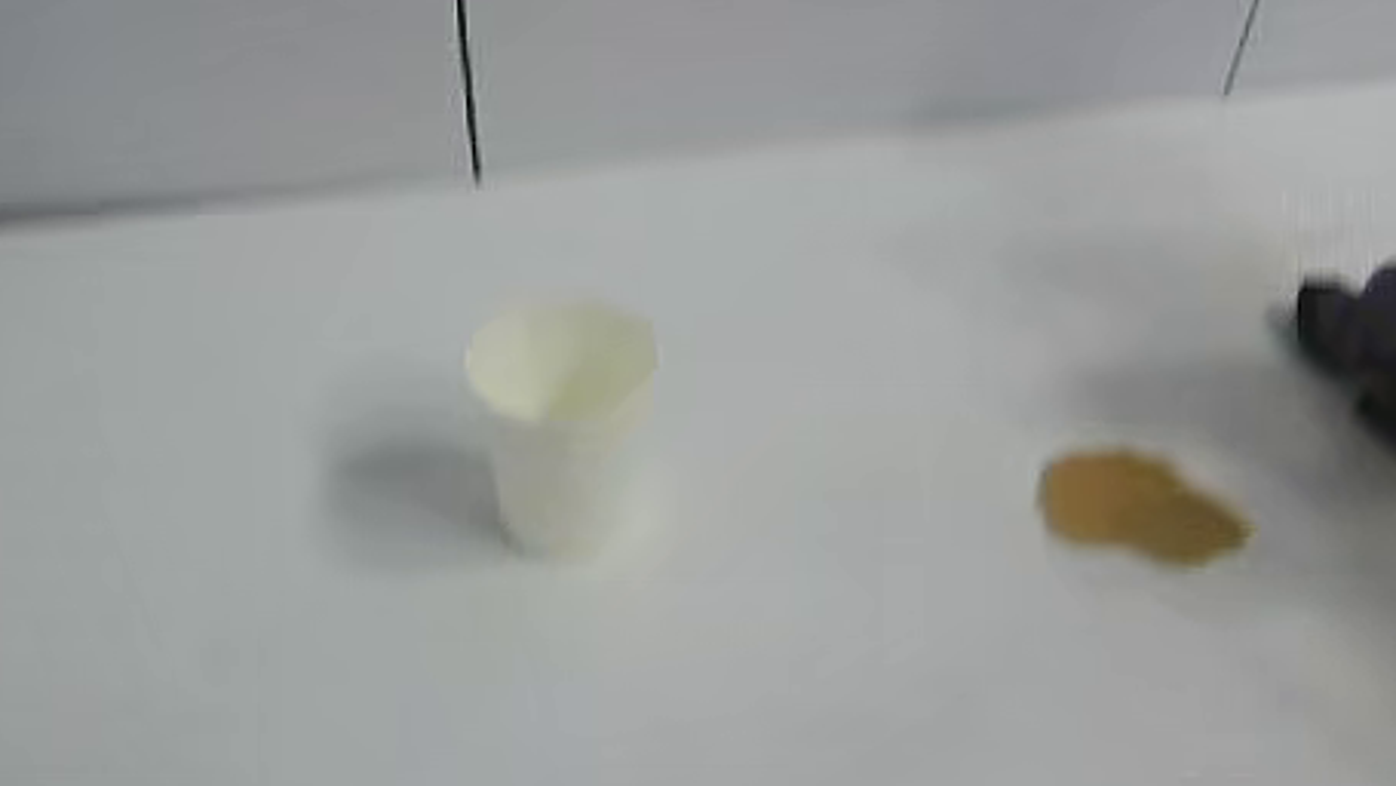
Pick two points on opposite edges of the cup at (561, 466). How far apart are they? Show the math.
Real span ≈ 9.2 cm
Opposite edges: (561, 305), (561, 557)
Span in pixels = 557 − 305 = 252 px
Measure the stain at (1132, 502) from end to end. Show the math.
Real span ≈ 8.0 cm
Opposite edges: (1040, 482), (1249, 529)
Span in pixels = √((1249 − 1040)² + (529 − 482)²) = 214 px
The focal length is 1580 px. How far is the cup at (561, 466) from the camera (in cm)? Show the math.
Distance from the camera = focal length × real span / span in pixels = 1580 × 9.2 / 252 = 57.7 cm
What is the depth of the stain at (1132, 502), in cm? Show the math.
Distance from the camera = focal length × real span / span in pixels = 1580 × 8.0 / 214 = 59.1 cm
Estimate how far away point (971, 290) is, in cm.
72.7
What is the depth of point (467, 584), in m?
0.594
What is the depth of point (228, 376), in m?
0.691
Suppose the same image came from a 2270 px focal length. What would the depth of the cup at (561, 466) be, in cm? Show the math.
Distance from the camera = focal length × real span / span in pixels = 2270 × 9.2 / 252 = 82.9 cm
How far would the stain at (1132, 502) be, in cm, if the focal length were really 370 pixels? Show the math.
Distance from the camera = focal length × real span / span in pixels = 370 × 8.0 / 214 = 13.8 cm
